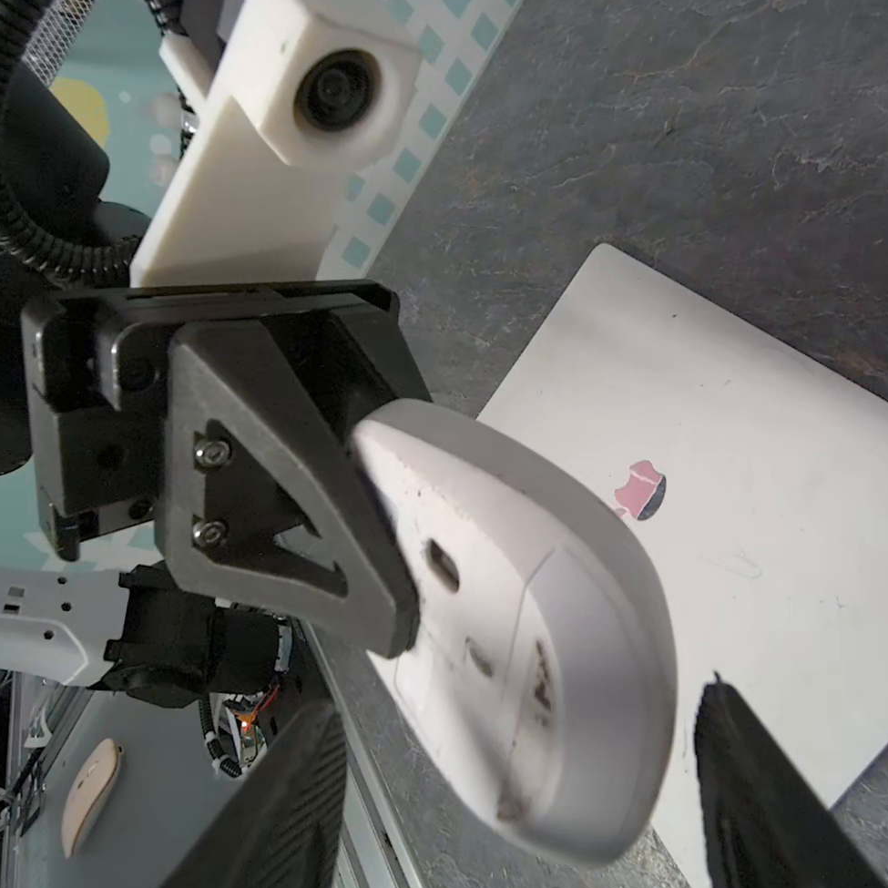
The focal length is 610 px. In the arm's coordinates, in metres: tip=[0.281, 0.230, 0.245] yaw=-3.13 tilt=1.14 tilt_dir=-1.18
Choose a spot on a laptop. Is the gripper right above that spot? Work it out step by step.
Laptop: pixel (840, 539)
Spot straight below the gripper: (528, 753)
Gap right in the picture ≈ 0.014 m
Gap up in the picture ≈ 0.092 m
Picture right, in the arm's axes = (cos(yaw), sin(yaw)) = (cos(-3.13), sin(-3.13)) = (-1.000, -0.012)
Picture up, in the arm's axes = (-sin(yaw), cos(yaw)) = (0.012, -1.000)
Move = gap right * picture right + gap up * picture up = 0.014 * (-1.000, -0.012) + 0.092 * (0.012, -1.000) = (-0.013, -0.092) m
New position = tip + move = (0.281, 0.230) + (-0.013, -0.092) = (0.268, 0.138) m
Length of the move = sqrt((-0.013)^2 + (-0.092)^2) = 0.093 m
Lined up (within 0.02 m)? 0.093 >= 0.02, so no
